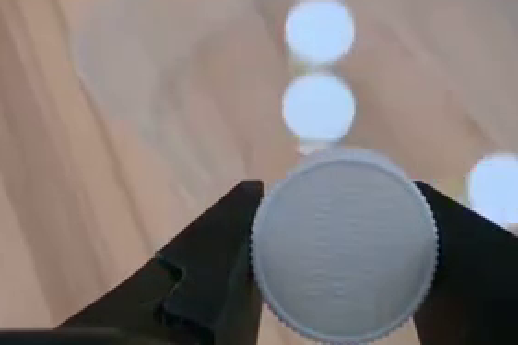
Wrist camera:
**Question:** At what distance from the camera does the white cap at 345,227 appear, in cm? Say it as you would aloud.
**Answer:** eight centimetres

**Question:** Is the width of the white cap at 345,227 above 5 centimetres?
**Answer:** no

